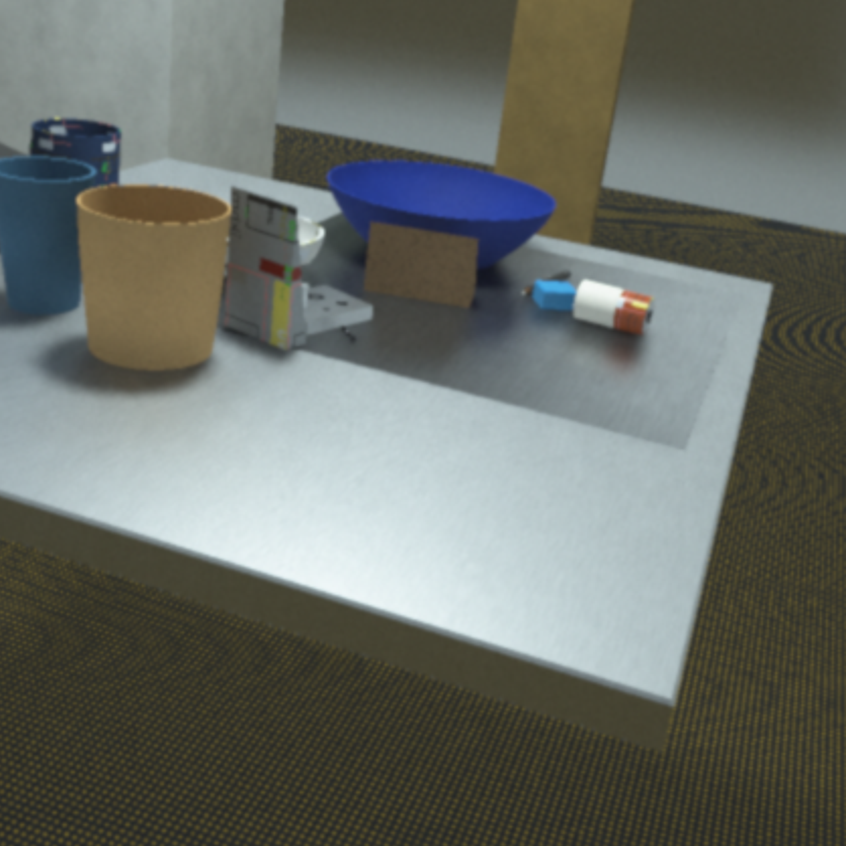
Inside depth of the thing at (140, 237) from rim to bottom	96 mm
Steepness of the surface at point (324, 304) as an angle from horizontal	2 degrees
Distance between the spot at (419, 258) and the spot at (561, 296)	129 mm
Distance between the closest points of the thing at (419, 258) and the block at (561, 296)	53 mm
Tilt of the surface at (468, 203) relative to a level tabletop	51 degrees
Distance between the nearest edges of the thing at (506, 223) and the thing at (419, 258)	35 mm
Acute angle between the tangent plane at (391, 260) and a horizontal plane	90 degrees
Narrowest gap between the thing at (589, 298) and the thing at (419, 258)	88 mm
